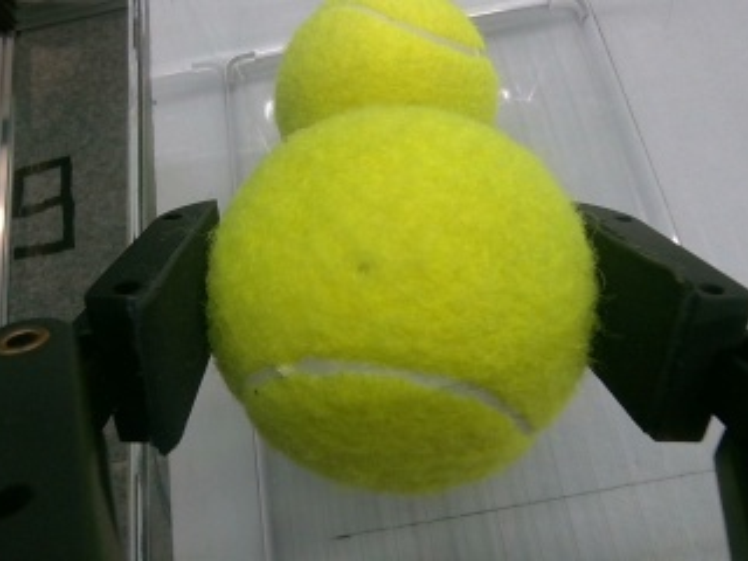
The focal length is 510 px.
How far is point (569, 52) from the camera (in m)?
0.197
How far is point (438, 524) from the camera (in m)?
0.148
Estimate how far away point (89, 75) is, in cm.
105.9
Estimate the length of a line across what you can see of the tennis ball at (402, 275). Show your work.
True span ≈ 5.2 cm
Endpoints: (402, 108), (402, 492)
Span in the image = 492 − 108 = 384 px
